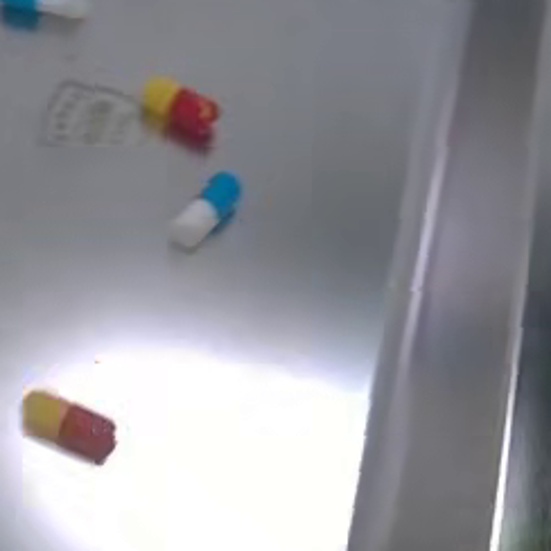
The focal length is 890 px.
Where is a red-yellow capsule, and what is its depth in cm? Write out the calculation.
Position in the image: (55, 421)
Edges: (23, 407), (113, 444)
Size in the image = sqrt((113 - 23)^2 + (444 - 407)^2) = 97 px
Actual size ≈ 1.9 cm
Depth = focal length * actual size / size in the image = 890 * 1.9 / 97 = 17.4 cm
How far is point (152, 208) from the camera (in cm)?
19.4
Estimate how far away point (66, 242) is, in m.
0.19
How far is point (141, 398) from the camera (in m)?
0.18
